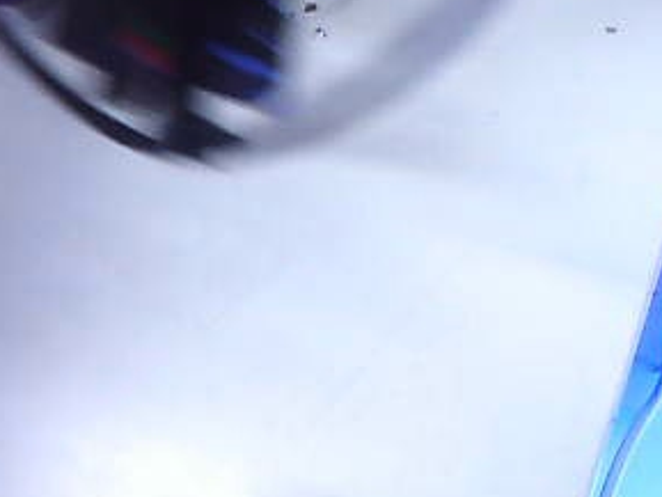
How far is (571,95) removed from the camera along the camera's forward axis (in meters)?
0.363

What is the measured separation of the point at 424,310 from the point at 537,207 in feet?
0.174

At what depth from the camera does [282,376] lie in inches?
14.36

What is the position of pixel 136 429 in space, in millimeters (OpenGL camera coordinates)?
(-66, -62, -373)

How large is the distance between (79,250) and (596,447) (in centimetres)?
19.8

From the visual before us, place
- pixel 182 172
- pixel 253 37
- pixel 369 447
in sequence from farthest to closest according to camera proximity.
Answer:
1. pixel 182 172
2. pixel 369 447
3. pixel 253 37

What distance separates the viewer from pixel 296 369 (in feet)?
1.195

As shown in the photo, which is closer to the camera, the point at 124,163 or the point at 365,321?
the point at 365,321

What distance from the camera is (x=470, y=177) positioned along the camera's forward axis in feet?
1.197

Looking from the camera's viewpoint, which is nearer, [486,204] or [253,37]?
[253,37]

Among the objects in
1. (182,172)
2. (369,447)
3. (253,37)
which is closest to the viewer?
(253,37)

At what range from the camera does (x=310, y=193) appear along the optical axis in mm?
378

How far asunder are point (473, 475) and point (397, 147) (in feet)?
0.385

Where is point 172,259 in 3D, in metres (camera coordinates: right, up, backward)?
(-0.056, -0.004, -0.385)

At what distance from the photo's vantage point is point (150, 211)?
1.284 feet

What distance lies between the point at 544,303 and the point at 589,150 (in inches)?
2.25

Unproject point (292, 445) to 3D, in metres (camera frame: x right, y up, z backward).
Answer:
(-0.013, -0.066, -0.359)

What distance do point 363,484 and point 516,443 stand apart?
5.3 centimetres

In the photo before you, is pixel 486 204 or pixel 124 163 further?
pixel 124 163

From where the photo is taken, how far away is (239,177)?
386mm

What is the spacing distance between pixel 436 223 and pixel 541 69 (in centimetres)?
6.8

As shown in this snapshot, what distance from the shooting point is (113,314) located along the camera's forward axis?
0.385 m

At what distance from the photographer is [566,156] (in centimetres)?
35.8
